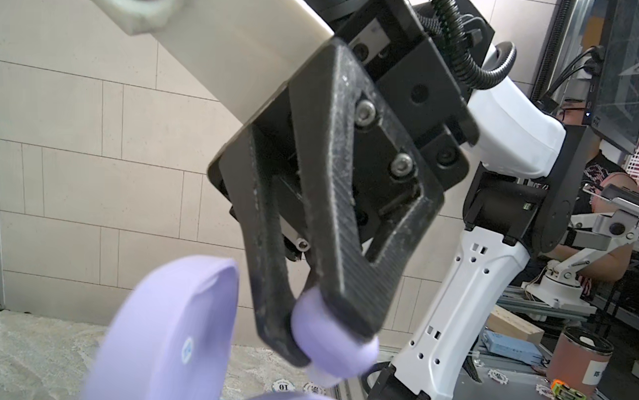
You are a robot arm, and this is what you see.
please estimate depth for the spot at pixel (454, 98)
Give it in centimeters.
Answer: 12.9 centimetres
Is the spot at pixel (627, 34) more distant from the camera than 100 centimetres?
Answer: No
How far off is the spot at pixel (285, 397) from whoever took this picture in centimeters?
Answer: 7.7 centimetres
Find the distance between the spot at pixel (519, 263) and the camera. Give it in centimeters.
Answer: 37.4 centimetres
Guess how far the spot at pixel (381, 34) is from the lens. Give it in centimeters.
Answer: 12.3 centimetres
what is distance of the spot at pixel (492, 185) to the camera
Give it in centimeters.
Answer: 40.6 centimetres
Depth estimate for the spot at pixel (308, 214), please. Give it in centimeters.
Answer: 8.2 centimetres
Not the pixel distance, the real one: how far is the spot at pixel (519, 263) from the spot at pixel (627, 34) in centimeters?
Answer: 44.0 centimetres
